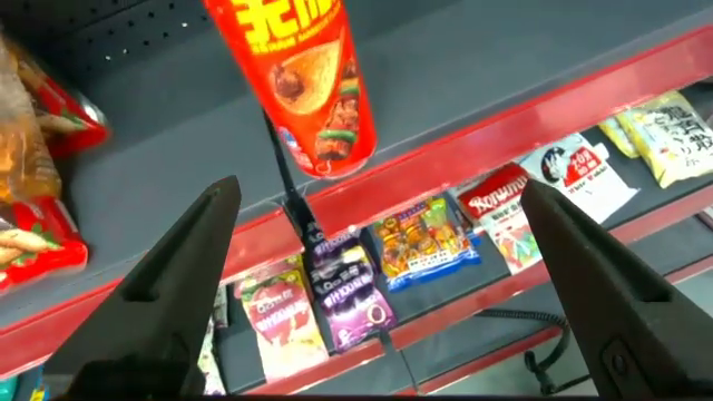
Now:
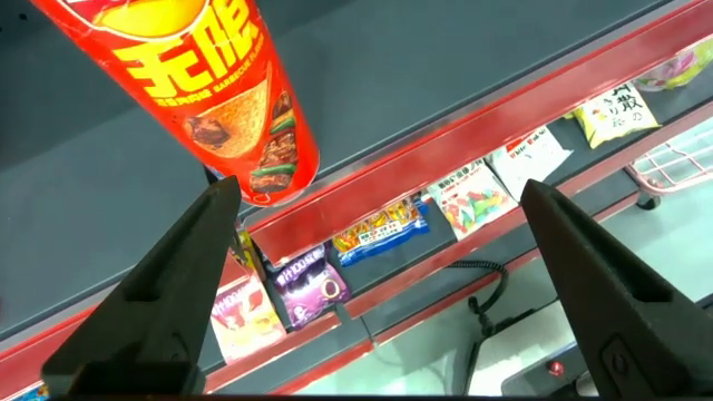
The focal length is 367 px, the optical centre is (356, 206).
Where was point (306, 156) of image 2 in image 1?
[365, 133]
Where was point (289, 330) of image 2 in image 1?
[331, 353]
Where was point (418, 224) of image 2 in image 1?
[469, 254]
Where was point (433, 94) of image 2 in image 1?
[486, 88]
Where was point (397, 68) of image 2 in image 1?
[452, 69]
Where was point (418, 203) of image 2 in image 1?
[470, 235]
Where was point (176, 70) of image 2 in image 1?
[272, 15]
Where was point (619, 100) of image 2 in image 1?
[692, 140]
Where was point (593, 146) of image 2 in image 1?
[663, 186]
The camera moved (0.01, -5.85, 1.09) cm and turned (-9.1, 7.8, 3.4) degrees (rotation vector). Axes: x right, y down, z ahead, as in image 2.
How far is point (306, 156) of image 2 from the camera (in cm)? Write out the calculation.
Same point in image 1: (365, 133)
Lens distortion: small
With the camera's turn undone = (365, 133) rotated by (9.1, -7.8, -3.4) degrees = (308, 70)
Shift in y = 70 − 156 = -86 px
Pixels from centre = 70 − 206 = -136 px
Depth = (focal length × move down − pixels from centre × move ahead) / shift = (367 × (-5.85) − (-136) × 1.09) / (-86) = (-2146.95 − (-148.24)) / (-86) = -1998.71 / (-86) = 23.2 cm
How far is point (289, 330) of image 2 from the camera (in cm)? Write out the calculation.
Same point in image 1: (331, 353)
Lens distortion: small
With the camera's turn undone = (331, 353) rotated by (9.1, -7.8, -3.4) degrees = (289, 293)
Shift in y = 293 − 330 = -37 px
Pixels from centre = 293 − 206 = 87 px
Depth = (focal length × move down − pixels from centre × move ahead) / shift = (367 × (-5.85) − 87 × 1.09) / (-37) = (-2146.95 − 94.83) / (-37) = -2241.78 / (-37) = 60.6 cm
